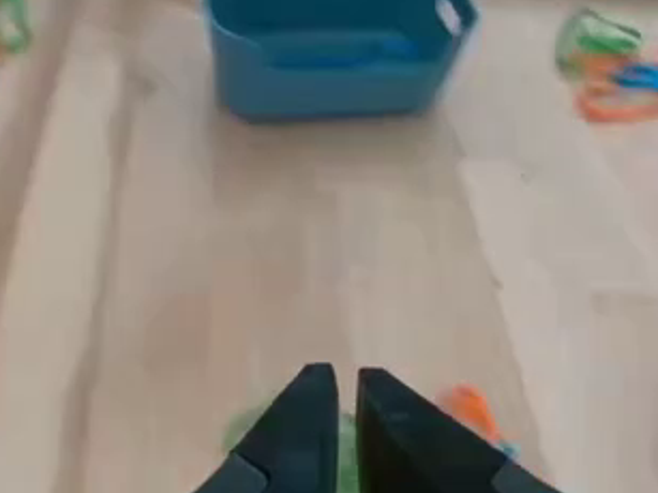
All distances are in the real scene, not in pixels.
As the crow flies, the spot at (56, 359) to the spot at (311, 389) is 22.8 cm.
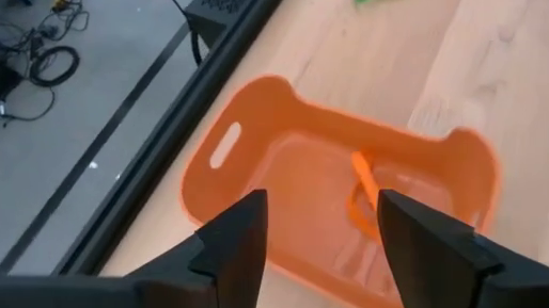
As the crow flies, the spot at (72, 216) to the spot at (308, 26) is 139.2 cm.
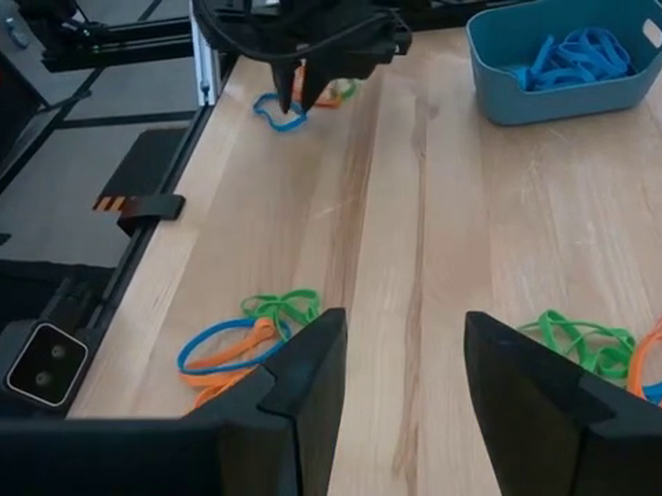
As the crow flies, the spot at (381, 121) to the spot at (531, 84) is 13.8 cm.
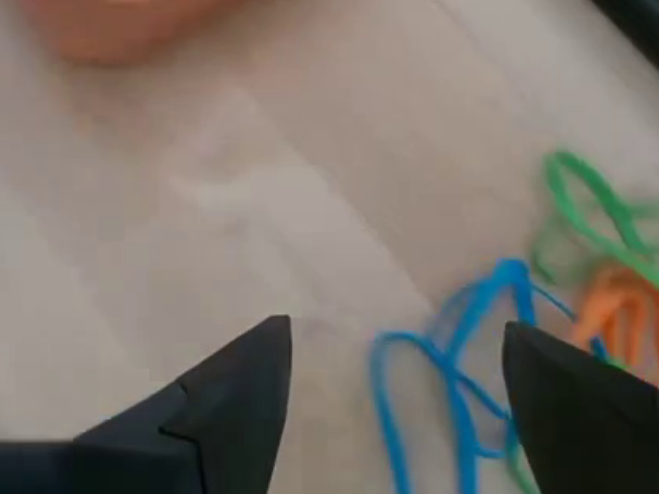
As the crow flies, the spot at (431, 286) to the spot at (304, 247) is 5.1 cm.
